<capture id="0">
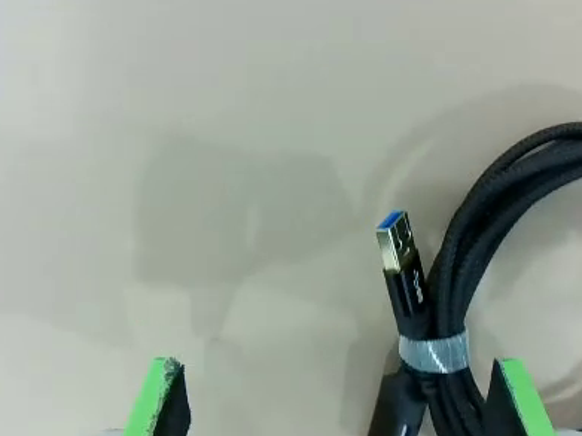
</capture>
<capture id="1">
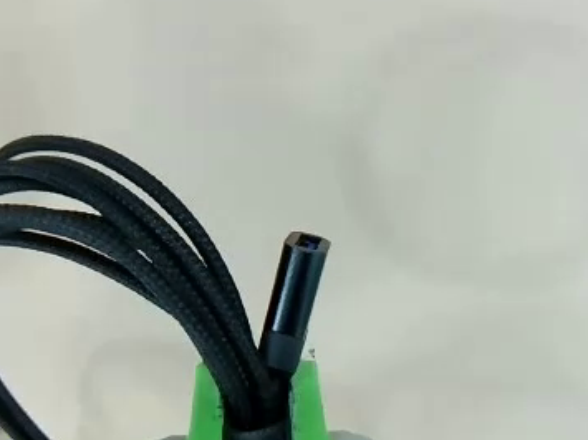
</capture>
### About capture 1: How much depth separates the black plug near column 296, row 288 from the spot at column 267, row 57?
Around 16.1 centimetres.

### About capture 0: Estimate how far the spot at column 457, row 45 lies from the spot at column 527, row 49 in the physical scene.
Around 2.5 centimetres.

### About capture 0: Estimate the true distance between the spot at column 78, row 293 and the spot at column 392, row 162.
Around 10.7 centimetres.

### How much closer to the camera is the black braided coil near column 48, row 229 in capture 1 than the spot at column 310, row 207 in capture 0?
4.4 centimetres.

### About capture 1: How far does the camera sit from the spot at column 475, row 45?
Around 26.5 centimetres.

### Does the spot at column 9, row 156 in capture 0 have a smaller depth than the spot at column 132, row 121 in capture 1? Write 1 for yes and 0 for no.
1

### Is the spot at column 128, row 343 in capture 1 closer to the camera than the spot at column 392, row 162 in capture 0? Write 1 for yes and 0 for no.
0

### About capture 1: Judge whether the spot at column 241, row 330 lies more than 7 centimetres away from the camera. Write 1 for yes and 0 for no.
1

